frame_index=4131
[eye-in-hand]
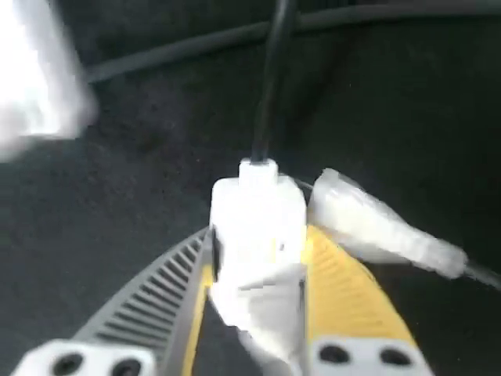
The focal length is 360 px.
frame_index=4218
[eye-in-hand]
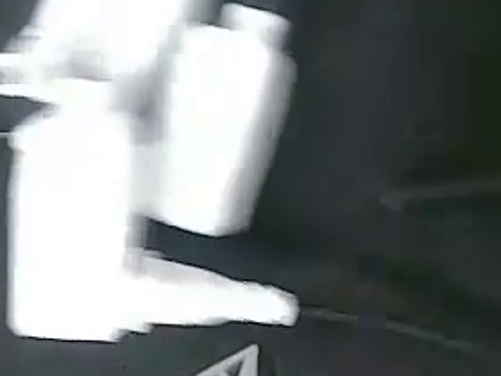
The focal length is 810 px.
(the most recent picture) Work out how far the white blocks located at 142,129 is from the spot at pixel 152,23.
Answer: 1.0 inches
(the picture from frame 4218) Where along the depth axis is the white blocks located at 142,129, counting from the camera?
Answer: 8.0 inches
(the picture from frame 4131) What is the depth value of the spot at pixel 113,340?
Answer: 3.0 inches
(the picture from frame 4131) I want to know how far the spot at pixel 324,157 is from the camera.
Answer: 4.8 inches
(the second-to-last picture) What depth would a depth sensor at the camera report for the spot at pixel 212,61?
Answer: 4.4 inches
